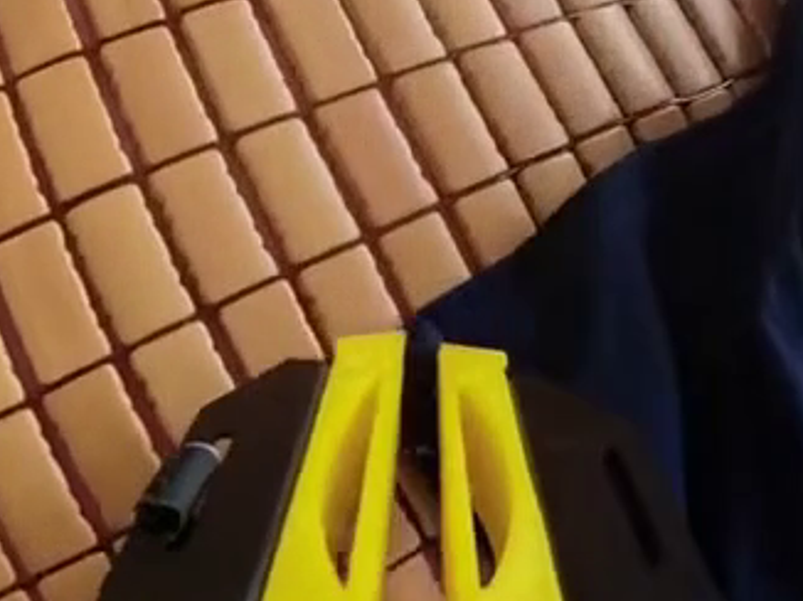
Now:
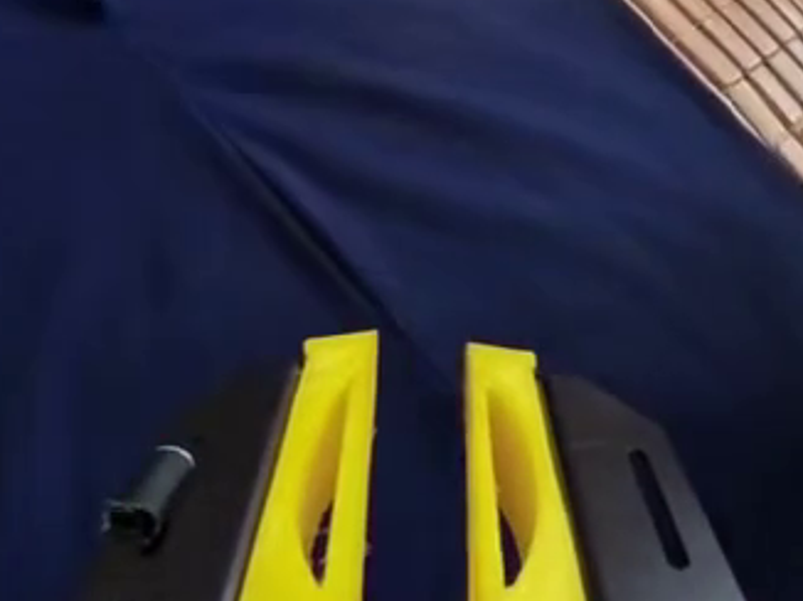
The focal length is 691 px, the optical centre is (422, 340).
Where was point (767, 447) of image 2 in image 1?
out of view
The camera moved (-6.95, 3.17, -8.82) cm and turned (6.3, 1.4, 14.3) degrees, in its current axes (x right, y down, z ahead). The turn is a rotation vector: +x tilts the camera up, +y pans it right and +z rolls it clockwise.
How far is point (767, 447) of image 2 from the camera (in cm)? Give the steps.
Same point in image 1: out of view, so can't triangulate
Estimated depth: about 24.1 cm
